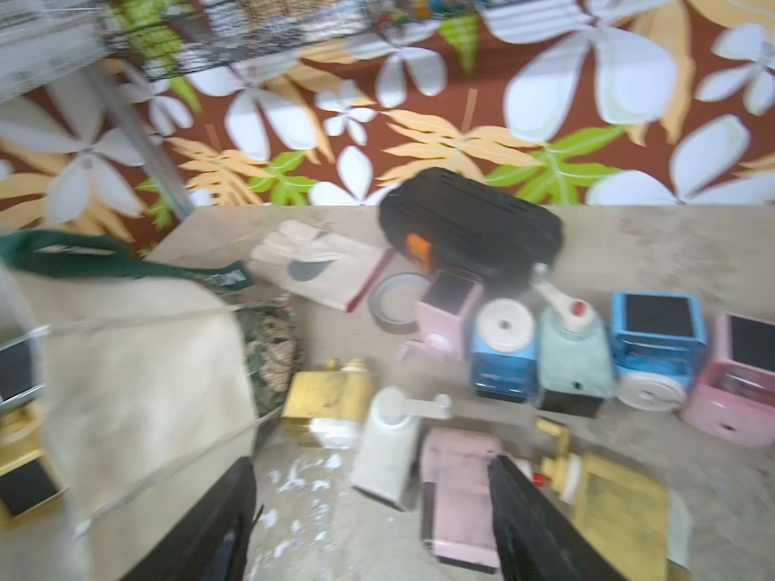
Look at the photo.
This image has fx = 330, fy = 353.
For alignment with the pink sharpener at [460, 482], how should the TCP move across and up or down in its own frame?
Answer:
66 millimetres to the right, then 142 millimetres down
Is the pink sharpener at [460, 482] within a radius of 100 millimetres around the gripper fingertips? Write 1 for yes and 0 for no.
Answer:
0
